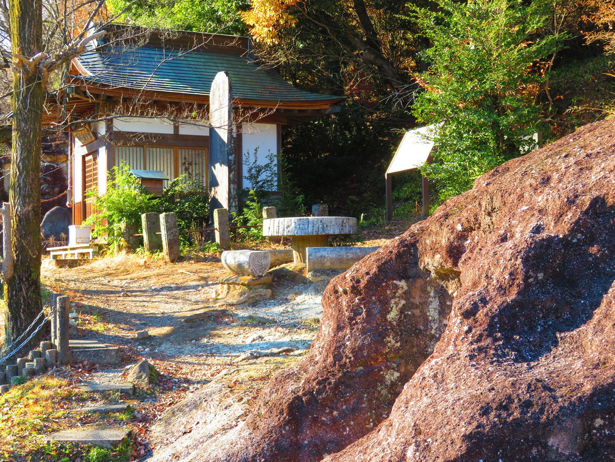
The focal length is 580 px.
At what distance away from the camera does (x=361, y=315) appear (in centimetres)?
282

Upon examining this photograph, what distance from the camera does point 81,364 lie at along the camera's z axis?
707 centimetres

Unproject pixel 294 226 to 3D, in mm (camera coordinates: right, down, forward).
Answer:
(-210, -70, 9579)

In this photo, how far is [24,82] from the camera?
7.78 m

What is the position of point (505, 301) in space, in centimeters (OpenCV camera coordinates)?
(70, 25, 207)

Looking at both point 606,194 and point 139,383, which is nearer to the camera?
point 606,194

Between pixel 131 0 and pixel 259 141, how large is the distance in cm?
789

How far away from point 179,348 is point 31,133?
3.50m

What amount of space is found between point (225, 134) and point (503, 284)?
11507 millimetres

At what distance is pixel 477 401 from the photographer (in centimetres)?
180

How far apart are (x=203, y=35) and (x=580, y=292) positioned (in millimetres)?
16385

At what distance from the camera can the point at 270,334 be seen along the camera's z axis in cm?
763

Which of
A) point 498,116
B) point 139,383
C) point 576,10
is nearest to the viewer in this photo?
point 139,383

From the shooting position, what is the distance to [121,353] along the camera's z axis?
7255mm

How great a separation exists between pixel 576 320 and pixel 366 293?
3.40 ft

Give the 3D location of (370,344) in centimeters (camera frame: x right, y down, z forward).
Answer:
(30, 54, 280)

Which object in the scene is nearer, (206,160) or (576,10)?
(576,10)

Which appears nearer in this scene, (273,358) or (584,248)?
(584,248)

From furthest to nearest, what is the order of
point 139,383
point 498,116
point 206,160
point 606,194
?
point 206,160 → point 498,116 → point 139,383 → point 606,194

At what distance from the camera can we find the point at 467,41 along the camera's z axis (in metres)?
9.65

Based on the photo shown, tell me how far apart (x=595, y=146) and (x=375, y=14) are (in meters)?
18.5

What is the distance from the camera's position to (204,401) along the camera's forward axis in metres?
5.54

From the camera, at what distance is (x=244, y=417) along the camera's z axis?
478 cm
